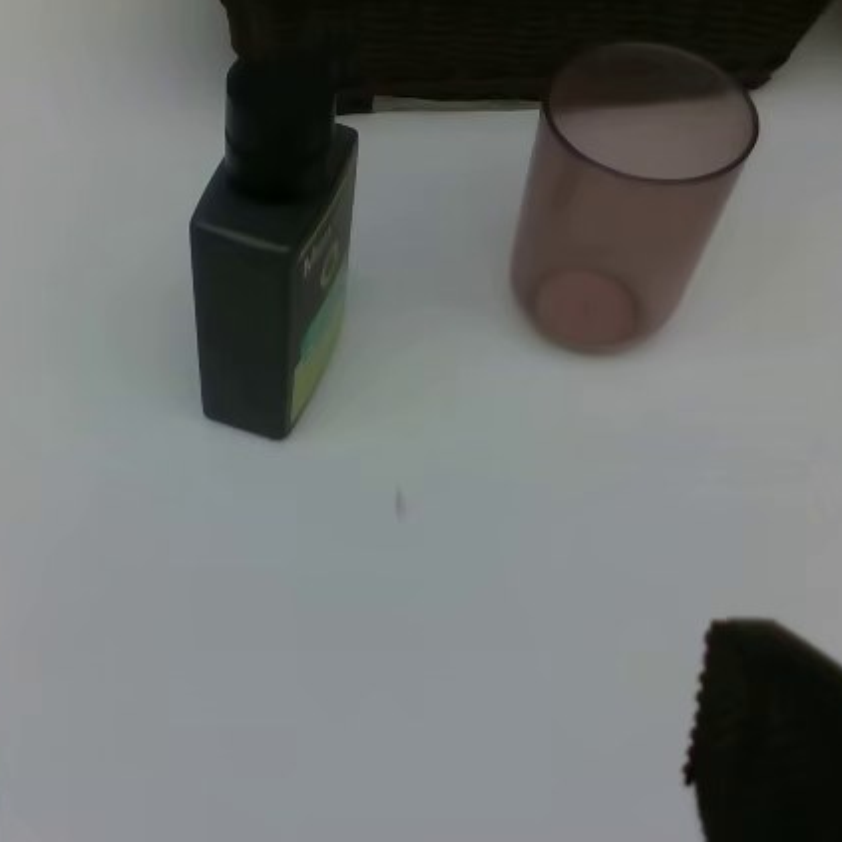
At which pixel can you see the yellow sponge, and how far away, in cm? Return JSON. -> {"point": null, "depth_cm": null}
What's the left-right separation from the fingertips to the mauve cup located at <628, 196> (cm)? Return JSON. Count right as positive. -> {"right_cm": 9.8}
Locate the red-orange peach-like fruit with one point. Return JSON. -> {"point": null}
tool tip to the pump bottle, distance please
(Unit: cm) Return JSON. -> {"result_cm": 23.1}
